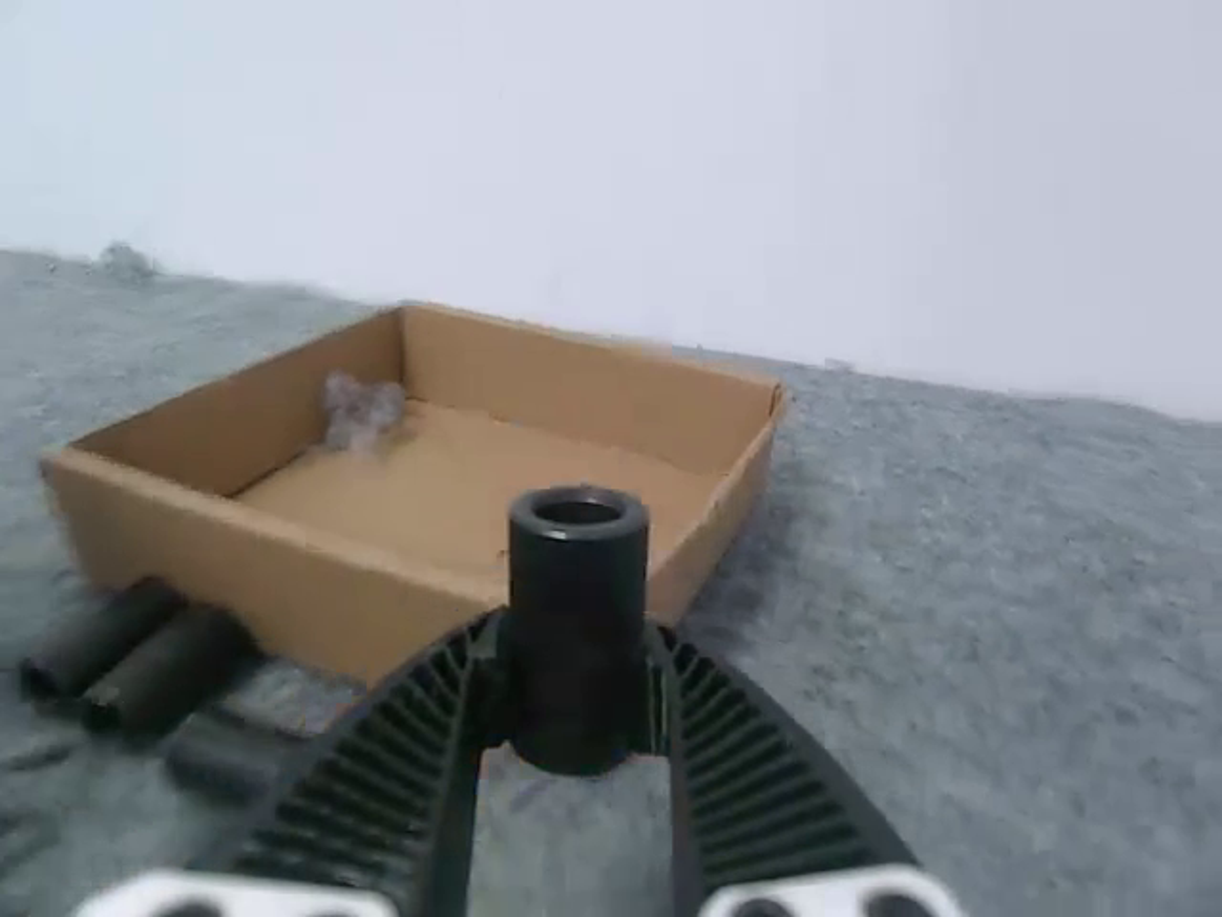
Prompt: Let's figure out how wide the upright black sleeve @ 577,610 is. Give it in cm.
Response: It measures about 2.0 cm.

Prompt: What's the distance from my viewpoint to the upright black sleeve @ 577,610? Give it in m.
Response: I'd say 0.111 m.

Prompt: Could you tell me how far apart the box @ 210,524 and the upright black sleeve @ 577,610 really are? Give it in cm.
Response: Best guess: 12.4 cm.

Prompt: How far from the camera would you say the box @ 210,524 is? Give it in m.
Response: 0.197 m, roughly.

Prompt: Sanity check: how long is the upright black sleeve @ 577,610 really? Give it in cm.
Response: Approximately 3.9 cm.

